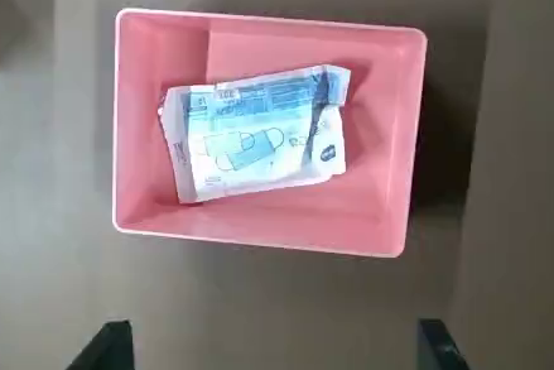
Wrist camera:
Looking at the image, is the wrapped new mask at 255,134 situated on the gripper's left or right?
left

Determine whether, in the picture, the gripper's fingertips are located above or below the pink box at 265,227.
below

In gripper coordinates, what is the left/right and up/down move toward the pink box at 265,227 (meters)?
left: 0.039 and down: 0.079

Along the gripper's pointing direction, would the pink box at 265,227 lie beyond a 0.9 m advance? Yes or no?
no

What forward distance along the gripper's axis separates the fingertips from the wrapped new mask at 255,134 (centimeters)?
43.8

